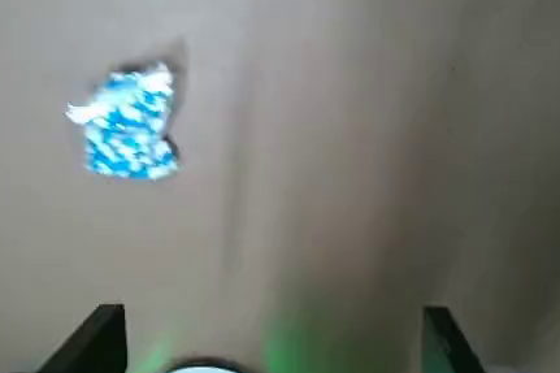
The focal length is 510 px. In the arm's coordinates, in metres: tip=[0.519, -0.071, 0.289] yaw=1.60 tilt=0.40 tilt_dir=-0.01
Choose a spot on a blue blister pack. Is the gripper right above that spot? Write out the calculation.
Blue blister pack: at (130, 125)
Going straight down, the gripper lands at: (305, 31)
Offset right in the image ≈ -0.155 m
Offset up in the image ≈ -0.082 m
Image right, in the arm's axes = (cos(yaw), sin(yaw)) = (cos(1.60), sin(1.60)) = (-0.029, 1.000)
Image up, in the arm's axes = (-sin(yaw), cos(yaw)) = (-1.000, -0.029)
Move = offset right × image right + offset up × image up = -0.155 × (-0.029, 1.000) + (-0.082) × (-1.000, -0.029) = (0.086, -0.153) m
Goal = tip + move = (0.519, -0.071) + (0.086, -0.153) = (0.605, -0.224) m
Length of the move = √(0.086² + (-0.153)²) = 0.176 m
Lined up (within 0.02 m)? 0.176 ≥ 0.02, so no
